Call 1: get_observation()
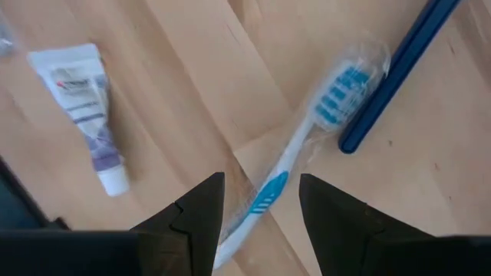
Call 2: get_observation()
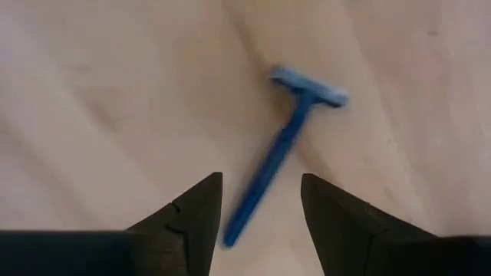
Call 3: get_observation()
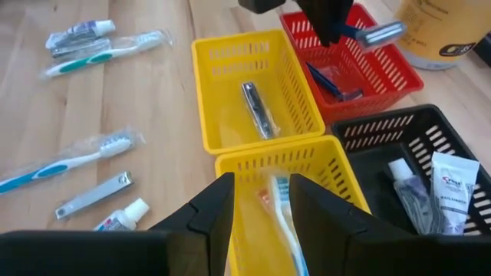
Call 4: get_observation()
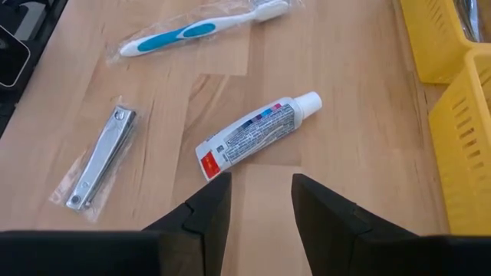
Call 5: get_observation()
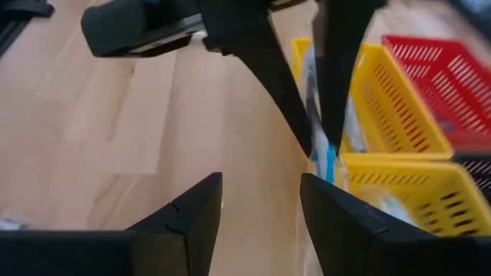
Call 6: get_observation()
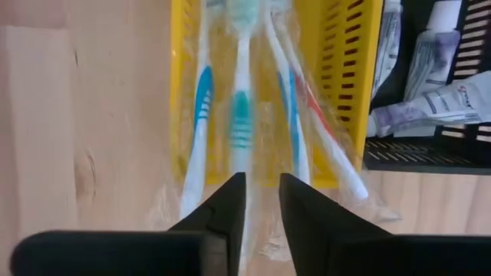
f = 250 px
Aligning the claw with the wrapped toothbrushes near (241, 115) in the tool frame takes 1 cm left and 2 cm up.
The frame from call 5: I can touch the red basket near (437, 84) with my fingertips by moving 25 cm right, 1 cm up and 24 cm forward.
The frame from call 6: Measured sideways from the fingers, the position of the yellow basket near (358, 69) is 6 cm right.
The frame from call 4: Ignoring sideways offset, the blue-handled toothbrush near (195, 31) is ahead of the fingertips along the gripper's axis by 15 cm.
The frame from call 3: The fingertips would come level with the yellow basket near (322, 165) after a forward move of 13 cm.
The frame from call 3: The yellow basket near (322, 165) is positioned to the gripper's right.
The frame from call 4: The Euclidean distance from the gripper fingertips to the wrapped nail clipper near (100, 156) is 14 cm.
